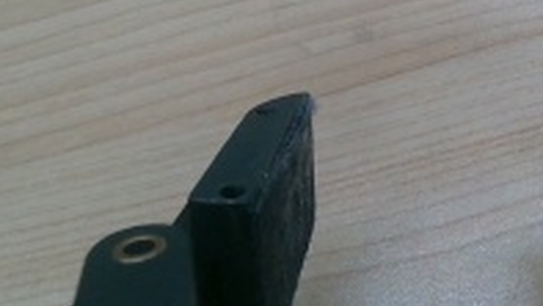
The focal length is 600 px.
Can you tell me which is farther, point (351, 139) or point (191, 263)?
point (351, 139)

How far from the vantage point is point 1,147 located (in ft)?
0.506

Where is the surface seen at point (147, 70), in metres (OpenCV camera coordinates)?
(-0.030, -0.021, 0.160)

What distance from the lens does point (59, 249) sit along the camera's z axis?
13.7cm

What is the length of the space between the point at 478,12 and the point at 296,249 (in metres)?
0.095

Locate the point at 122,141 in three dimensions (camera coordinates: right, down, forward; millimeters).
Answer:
(-33, -3, 149)

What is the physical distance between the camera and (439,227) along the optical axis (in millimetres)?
123

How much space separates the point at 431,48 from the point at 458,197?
4.3 centimetres

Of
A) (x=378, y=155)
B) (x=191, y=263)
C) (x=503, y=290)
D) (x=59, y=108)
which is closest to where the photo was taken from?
(x=191, y=263)

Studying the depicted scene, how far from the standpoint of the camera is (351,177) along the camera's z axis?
133 millimetres

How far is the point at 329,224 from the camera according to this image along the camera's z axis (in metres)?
0.128

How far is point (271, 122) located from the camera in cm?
9.2

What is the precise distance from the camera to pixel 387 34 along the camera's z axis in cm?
15.4

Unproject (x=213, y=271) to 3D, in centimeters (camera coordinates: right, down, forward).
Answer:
(-0.6, 1.4, 7.5)

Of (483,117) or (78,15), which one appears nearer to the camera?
(483,117)

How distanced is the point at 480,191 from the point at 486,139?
0.045 ft

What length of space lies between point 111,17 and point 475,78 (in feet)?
0.327

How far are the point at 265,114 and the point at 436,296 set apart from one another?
52 mm

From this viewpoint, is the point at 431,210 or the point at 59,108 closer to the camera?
the point at 431,210

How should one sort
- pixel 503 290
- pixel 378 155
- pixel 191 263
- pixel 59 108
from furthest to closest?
1. pixel 59 108
2. pixel 378 155
3. pixel 503 290
4. pixel 191 263

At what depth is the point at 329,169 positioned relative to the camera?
0.135 m

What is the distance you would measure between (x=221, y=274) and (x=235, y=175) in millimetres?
12

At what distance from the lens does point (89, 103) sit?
157mm
